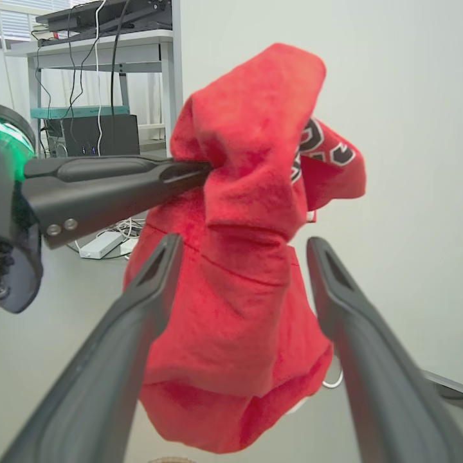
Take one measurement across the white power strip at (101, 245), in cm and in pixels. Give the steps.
True size ≈ 18.5 cm
Opposite edges: (84, 257), (120, 233)
Size in the image = √((120 − 84)² + (257 − 233)²) = 43 px
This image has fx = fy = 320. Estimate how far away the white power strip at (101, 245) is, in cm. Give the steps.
Distance = focal length × true size / size in the image = 320 × 18.5 / 43 = 137.7 cm
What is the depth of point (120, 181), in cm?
13.1
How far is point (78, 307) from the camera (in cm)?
96.5
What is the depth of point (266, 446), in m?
0.593
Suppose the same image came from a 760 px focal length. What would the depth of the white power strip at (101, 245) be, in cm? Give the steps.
Distance = focal length × true size / size in the image = 760 × 18.5 / 43 = 327.0 cm
